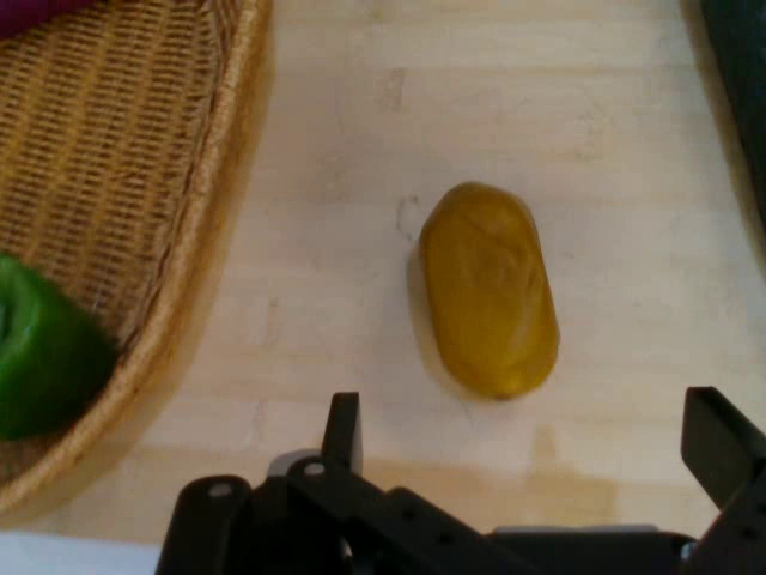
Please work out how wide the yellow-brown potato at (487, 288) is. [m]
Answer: 0.049m
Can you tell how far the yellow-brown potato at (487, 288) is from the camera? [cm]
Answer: 28.2cm
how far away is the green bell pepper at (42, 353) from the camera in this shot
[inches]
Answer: 10.8in
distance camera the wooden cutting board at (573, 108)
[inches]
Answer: 13.9in
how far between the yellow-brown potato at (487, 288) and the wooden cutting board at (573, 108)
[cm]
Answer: 12.3cm
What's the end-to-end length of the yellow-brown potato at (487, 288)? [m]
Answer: 0.091m
